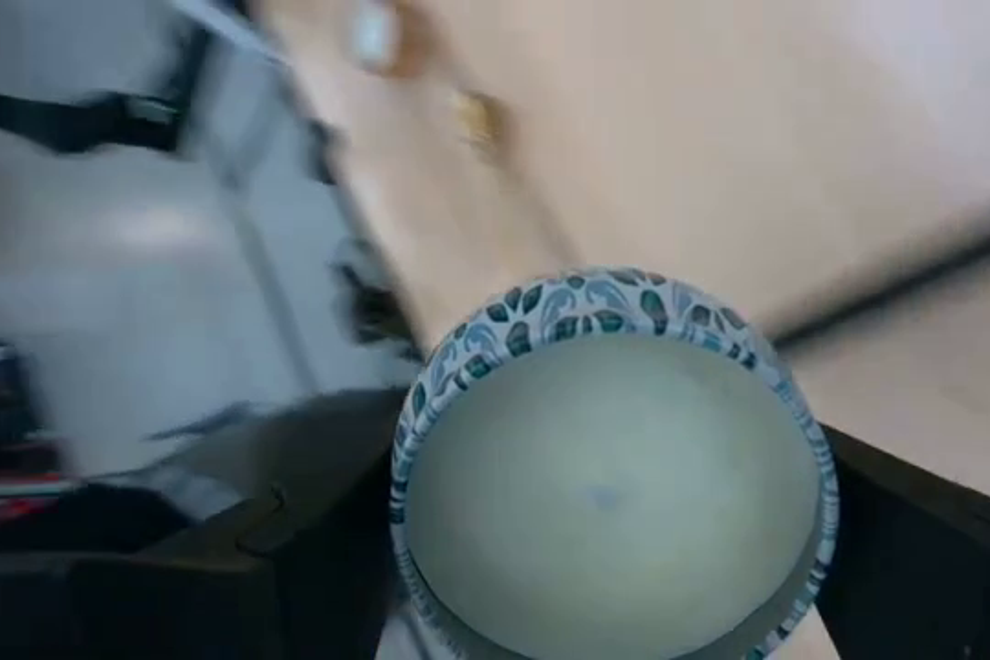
- distance from fingertips to the patterned candle jar at (611, 505): 2.2 cm
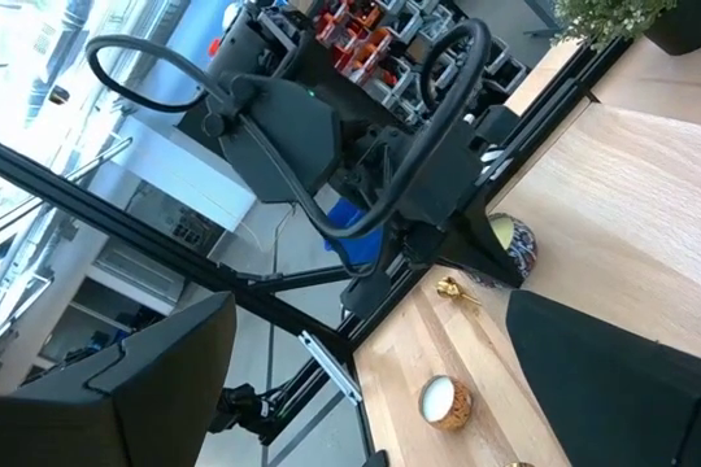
- distance from fingertips to the patterned cup at (444, 402): 43.8 cm
